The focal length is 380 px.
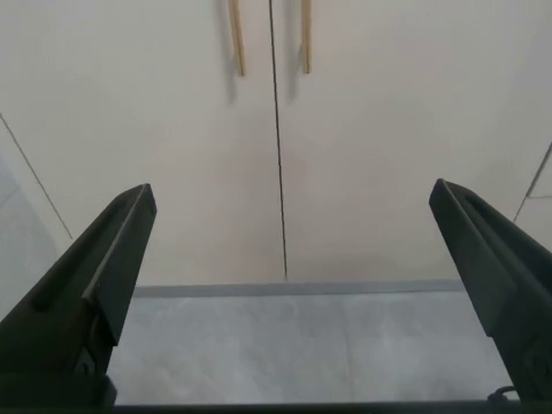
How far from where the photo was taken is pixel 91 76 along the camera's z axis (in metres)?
0.479

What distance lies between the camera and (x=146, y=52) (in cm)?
46.2

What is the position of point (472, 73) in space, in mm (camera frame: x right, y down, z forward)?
(254, -174, 490)

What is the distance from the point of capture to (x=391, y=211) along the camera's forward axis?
0.642m

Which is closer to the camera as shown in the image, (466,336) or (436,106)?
(436,106)

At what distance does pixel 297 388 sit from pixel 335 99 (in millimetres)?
537

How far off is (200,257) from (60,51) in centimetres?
40.5

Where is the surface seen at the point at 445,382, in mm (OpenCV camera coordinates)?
(325, 338, 713)

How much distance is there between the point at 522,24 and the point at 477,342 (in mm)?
606

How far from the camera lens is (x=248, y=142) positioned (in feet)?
1.805

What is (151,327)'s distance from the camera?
80.2cm

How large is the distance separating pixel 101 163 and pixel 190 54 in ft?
0.746

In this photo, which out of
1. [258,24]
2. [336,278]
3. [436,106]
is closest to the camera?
[258,24]

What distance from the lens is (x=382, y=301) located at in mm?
846

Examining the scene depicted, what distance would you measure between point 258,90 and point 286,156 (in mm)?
113

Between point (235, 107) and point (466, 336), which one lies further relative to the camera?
point (466, 336)

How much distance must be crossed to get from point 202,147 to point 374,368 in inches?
21.31

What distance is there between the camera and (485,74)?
49.2 cm

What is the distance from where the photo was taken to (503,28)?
455 millimetres

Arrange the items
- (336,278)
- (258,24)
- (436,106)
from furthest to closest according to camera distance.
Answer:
(336,278) > (436,106) > (258,24)

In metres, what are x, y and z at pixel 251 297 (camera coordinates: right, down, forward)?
(-0.060, 0.209, 0.854)

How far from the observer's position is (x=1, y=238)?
55.7cm

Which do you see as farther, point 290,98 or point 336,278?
point 336,278
